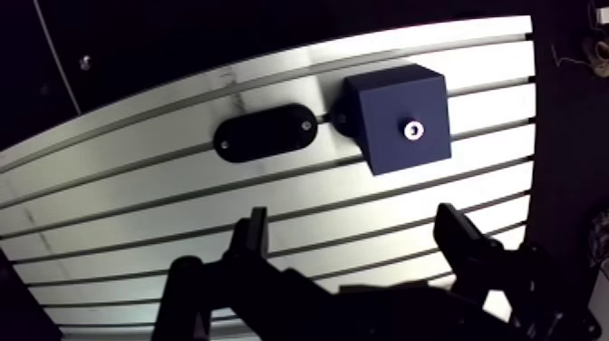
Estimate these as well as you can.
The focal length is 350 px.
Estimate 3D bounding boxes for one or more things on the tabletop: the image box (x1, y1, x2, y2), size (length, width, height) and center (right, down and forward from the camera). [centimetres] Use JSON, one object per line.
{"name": "dark blue box", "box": [343, 64, 451, 175], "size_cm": [8.1, 7.6, 7.8], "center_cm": [8.0, -5.0, 30.1]}

